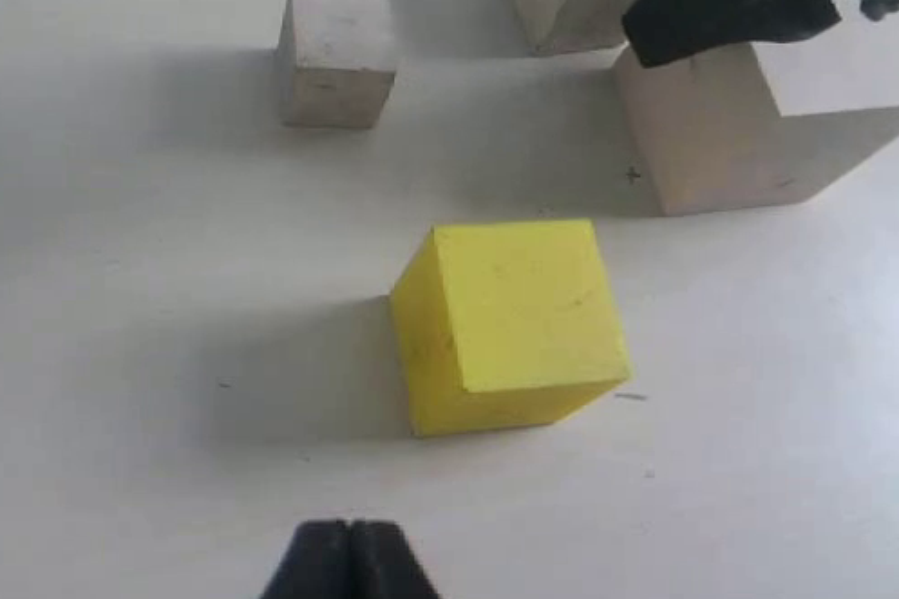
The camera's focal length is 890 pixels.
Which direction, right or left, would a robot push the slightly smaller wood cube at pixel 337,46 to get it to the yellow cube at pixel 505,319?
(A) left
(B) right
B
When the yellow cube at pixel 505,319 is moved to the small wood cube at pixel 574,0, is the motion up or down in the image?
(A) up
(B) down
A
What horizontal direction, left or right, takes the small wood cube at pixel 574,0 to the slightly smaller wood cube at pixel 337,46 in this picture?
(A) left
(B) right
A
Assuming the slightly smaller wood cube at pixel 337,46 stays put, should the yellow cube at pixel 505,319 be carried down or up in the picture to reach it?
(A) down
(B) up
B
